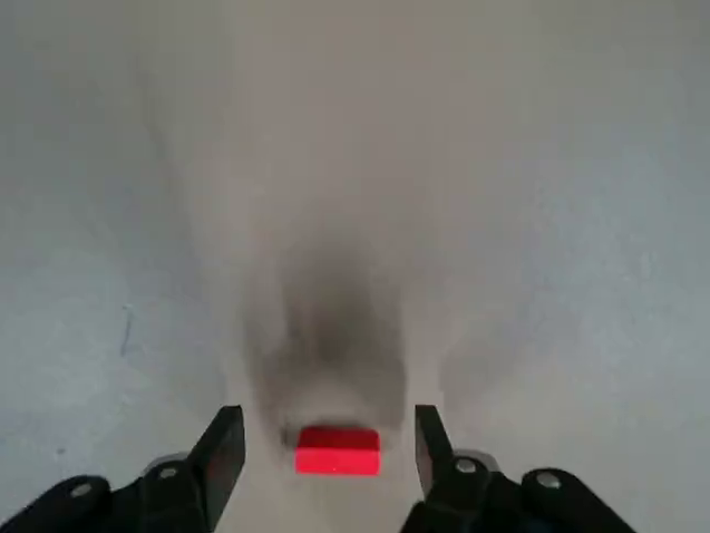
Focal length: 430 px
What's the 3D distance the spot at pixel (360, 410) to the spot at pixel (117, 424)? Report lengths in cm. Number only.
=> 10
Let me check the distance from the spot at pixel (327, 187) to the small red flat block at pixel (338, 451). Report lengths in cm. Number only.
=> 10
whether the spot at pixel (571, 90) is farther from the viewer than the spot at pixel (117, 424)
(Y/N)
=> N
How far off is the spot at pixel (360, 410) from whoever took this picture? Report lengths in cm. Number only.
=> 17
